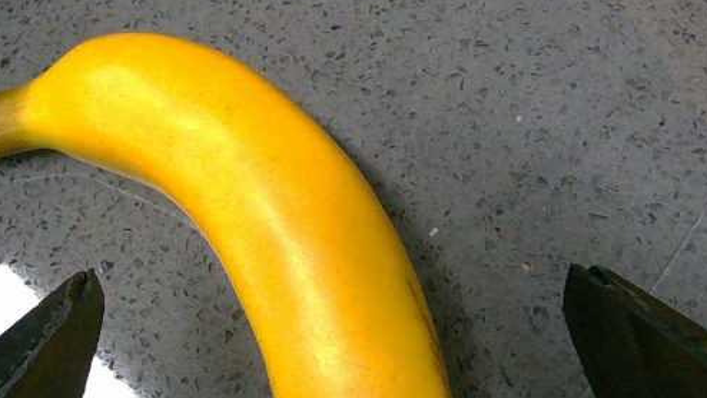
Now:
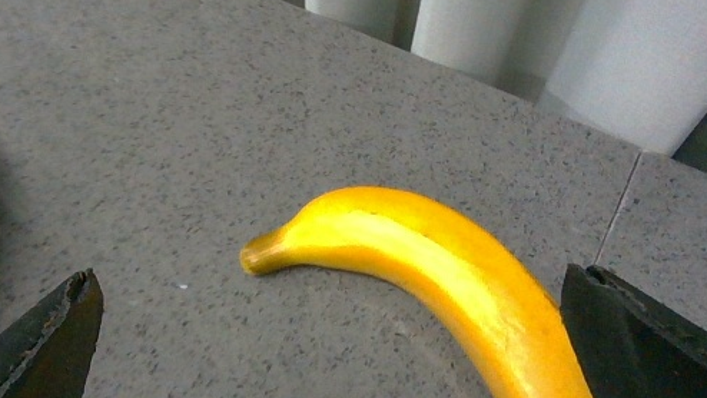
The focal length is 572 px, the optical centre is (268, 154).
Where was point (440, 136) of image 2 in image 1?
out of view
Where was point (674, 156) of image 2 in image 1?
out of view
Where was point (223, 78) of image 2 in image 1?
out of view
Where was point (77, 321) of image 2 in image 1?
on the gripper
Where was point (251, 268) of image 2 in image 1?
out of view
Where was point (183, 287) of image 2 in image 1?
out of view
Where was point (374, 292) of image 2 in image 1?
out of view
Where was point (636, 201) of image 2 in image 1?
out of view
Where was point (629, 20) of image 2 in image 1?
out of view
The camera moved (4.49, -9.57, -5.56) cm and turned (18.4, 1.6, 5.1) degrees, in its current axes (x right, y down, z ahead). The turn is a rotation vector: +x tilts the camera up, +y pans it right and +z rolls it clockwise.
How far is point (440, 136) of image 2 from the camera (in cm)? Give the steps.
Match in image 1: out of view, so can't triangulate
Estimated depth ≈ 31.2 cm
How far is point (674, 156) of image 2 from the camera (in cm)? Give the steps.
Match in image 1: out of view, so can't triangulate
Estimated depth ≈ 30.3 cm
